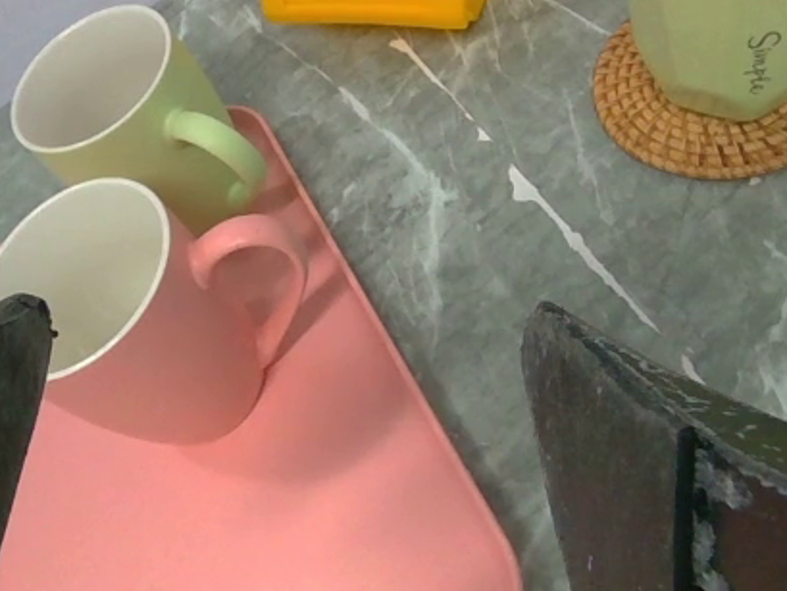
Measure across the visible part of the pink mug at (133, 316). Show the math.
Real size ≈ 8.2 cm
Endpoints: (97, 425), (168, 211)
Apparent size = √((168 - 97)² + (425 - 211)²) = 225 px
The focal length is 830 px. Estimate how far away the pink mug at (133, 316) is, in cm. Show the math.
Distance = focal length · real size / apparent size = 830 · 8.2 / 225 = 30.2 cm
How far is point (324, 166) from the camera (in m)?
0.419
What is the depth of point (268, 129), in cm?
42.7
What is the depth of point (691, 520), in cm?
8.2
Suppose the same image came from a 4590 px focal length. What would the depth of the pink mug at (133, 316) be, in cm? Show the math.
Distance = focal length · real size / apparent size = 4590 · 8.2 / 225 = 167.3 cm
